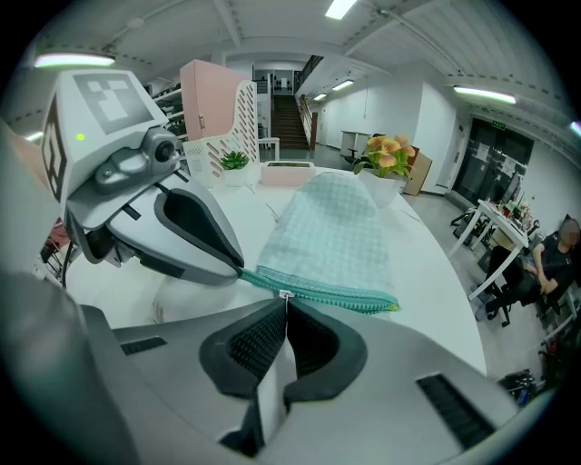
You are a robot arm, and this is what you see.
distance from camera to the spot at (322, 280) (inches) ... 4.3
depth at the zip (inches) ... 4.0
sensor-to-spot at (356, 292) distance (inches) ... 4.0
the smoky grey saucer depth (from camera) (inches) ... Not visible.
